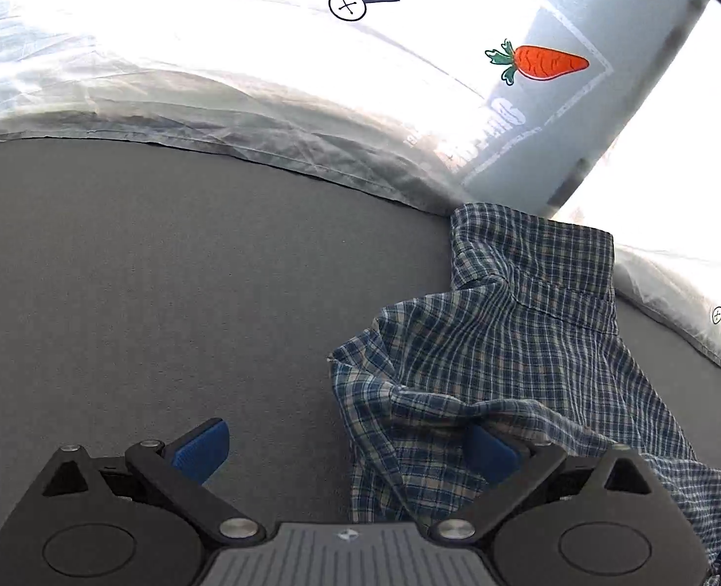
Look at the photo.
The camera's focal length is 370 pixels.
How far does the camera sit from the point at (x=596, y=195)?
It's 262 mm away.

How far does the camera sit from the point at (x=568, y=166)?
It's 252 mm away.

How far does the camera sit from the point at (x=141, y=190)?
It's 250 mm away.

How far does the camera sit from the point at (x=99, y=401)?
It's 159 mm away.

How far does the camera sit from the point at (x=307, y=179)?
It's 296 mm away.

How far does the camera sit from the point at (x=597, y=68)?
It's 179 mm away.

